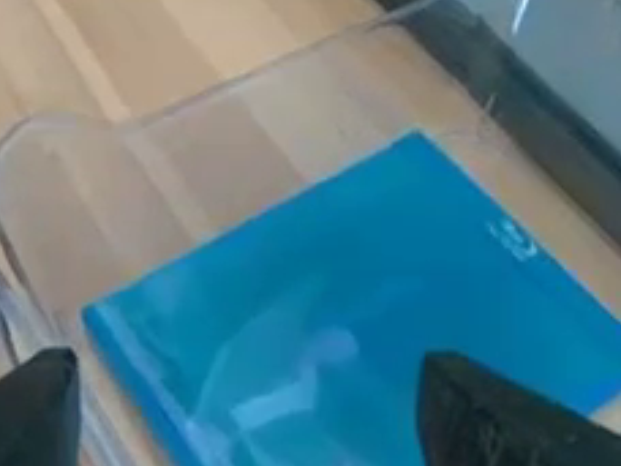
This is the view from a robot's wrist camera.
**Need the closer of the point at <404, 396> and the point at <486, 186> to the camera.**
point at <404, 396>

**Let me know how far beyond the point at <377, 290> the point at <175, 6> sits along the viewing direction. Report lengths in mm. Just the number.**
98

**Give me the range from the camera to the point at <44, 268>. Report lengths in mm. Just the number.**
352

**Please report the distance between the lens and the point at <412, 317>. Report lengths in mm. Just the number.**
355

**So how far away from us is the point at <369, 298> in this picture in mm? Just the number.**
358

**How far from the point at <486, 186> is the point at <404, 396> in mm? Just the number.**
118

